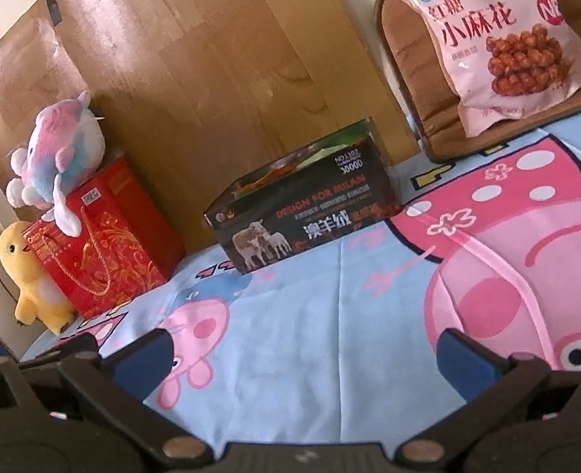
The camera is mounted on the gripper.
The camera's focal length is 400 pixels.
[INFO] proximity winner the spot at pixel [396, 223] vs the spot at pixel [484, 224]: the spot at pixel [484, 224]
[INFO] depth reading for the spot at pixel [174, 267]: 24.6 inches
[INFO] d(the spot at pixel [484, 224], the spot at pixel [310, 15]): 14.3 inches
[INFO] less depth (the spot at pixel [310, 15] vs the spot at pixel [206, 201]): the spot at pixel [310, 15]
